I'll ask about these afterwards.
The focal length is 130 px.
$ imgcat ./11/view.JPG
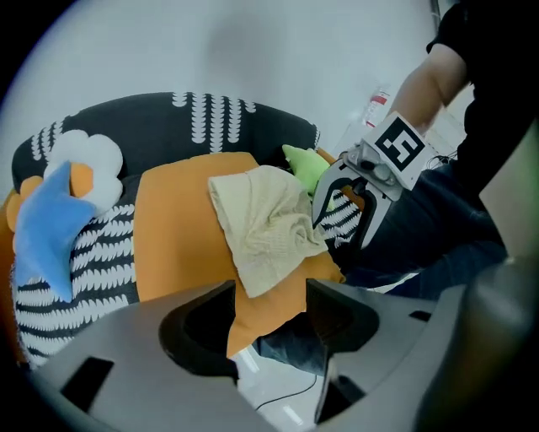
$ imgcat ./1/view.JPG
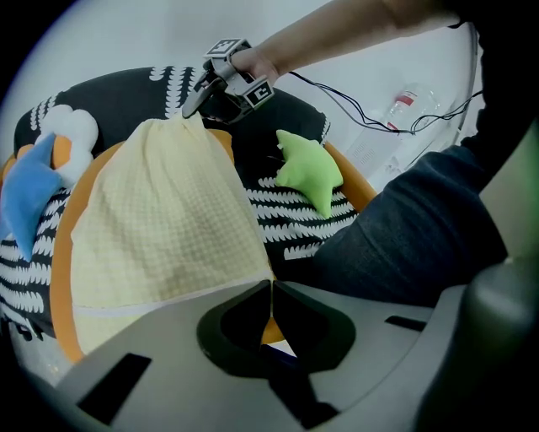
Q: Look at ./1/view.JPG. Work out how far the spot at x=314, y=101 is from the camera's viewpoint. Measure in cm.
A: 46.4 cm
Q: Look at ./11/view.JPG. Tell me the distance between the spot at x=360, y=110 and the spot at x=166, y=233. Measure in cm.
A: 137.8 cm
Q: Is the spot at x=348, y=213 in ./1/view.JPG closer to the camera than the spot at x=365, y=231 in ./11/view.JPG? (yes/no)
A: no
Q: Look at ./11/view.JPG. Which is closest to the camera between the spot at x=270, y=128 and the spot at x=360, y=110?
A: the spot at x=270, y=128
